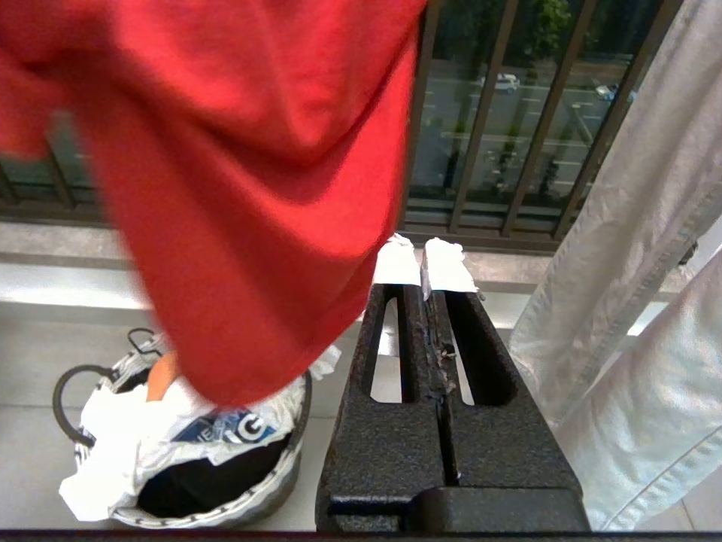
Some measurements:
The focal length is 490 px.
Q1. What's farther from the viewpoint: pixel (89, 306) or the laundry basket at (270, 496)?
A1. pixel (89, 306)

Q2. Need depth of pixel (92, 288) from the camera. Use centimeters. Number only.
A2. 128.3

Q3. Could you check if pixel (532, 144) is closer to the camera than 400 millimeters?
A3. no

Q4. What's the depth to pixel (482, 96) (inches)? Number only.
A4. 36.5

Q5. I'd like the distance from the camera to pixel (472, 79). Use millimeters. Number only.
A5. 911

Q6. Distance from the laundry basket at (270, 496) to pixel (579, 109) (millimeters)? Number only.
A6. 896

